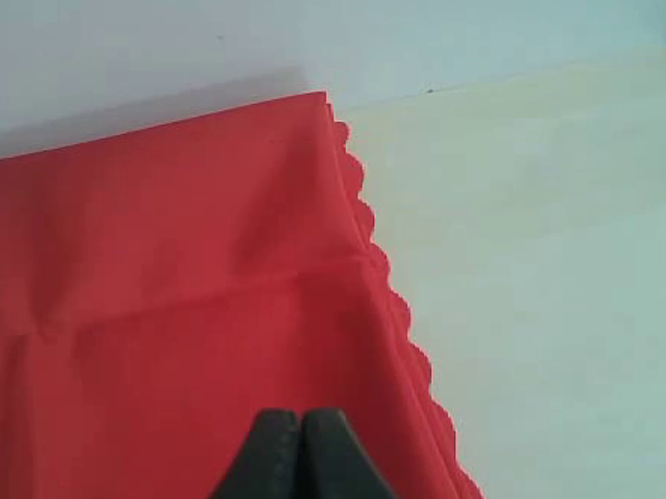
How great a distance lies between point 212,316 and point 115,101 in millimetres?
173

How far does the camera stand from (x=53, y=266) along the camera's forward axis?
0.43 m

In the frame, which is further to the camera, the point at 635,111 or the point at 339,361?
the point at 635,111

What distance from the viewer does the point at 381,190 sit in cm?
49.8

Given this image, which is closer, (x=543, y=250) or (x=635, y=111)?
(x=543, y=250)

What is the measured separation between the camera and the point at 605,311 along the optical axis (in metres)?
0.43

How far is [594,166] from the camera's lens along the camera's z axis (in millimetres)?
503

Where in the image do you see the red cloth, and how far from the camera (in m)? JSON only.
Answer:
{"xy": [118, 319], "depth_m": 0.421}

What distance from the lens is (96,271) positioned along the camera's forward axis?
0.43 meters

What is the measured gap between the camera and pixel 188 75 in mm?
490

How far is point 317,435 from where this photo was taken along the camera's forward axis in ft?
0.34

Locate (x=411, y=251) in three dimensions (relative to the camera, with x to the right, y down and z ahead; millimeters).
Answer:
(49, 1, 465)

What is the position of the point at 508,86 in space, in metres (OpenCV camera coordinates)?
(0.128, -0.120, 0.555)

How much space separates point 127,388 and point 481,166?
27.3 centimetres

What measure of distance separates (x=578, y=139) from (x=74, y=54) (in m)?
0.34

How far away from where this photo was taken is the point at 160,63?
1.560 ft

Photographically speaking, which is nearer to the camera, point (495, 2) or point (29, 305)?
point (29, 305)

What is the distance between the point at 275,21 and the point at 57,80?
143mm
